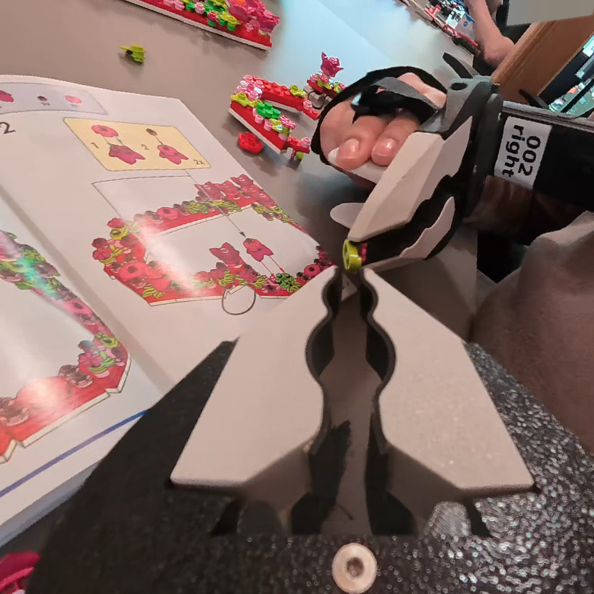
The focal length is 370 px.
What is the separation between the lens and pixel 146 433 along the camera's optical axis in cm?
7.6

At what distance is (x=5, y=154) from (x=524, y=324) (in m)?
0.28

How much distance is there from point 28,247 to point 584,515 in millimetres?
178

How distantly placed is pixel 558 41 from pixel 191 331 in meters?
1.76

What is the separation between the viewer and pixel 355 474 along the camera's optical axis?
15.6 centimetres

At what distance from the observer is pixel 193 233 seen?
19.0 centimetres

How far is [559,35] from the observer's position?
1.25 metres

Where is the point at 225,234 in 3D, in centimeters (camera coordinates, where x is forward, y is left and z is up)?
(20.2, 3.5, 3.2)

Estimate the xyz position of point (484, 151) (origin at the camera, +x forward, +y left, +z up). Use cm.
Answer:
(21.3, -11.4, 8.7)

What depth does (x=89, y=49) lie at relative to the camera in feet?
0.82

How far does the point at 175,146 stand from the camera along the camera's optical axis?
0.23 m

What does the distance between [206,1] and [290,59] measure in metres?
0.09

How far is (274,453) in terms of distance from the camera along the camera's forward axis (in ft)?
0.23

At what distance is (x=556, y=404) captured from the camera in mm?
177

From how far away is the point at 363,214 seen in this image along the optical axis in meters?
0.15

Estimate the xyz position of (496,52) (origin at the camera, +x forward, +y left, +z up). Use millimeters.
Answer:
(1443, -817, 988)

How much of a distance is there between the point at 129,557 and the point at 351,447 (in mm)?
120
